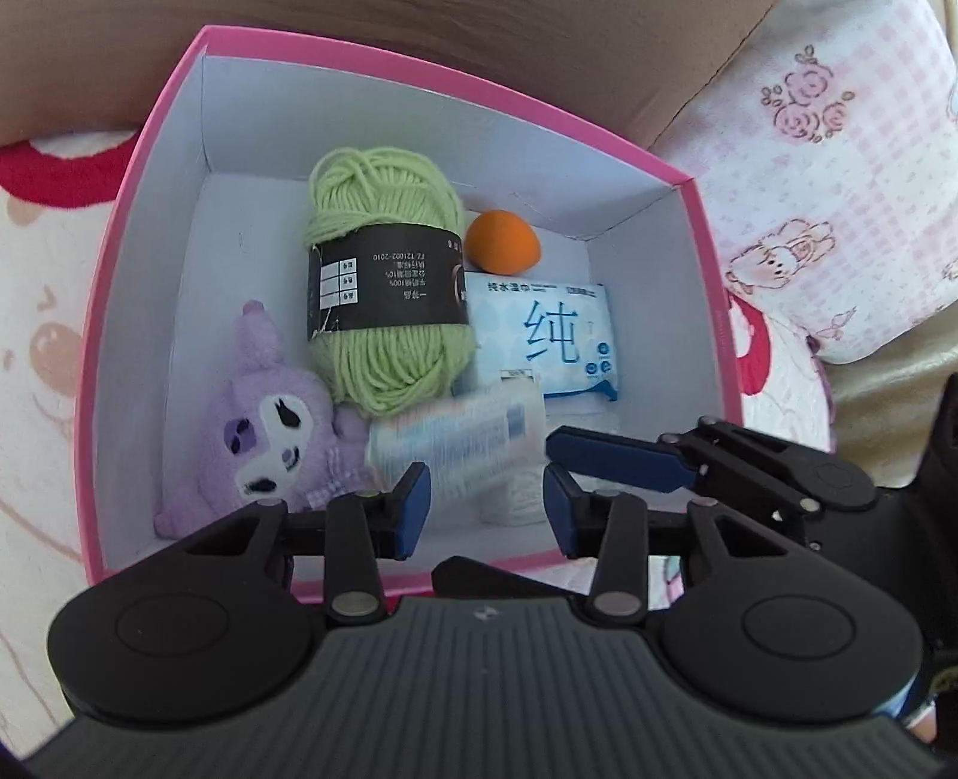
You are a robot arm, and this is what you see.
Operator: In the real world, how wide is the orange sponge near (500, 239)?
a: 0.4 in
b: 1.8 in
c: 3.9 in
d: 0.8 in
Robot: b
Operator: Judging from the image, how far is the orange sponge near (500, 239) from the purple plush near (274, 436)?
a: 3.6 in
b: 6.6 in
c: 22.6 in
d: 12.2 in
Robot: b
